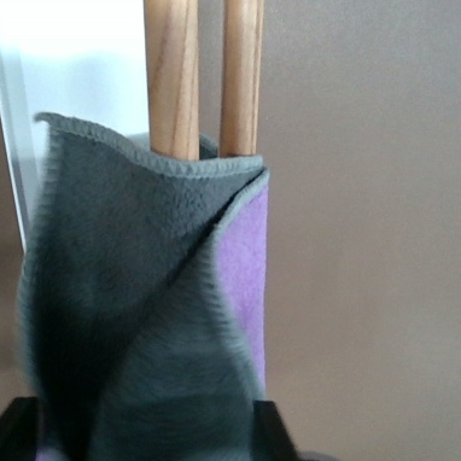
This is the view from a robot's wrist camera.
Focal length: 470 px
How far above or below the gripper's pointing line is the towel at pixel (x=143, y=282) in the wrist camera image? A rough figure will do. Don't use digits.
Five centimetres up
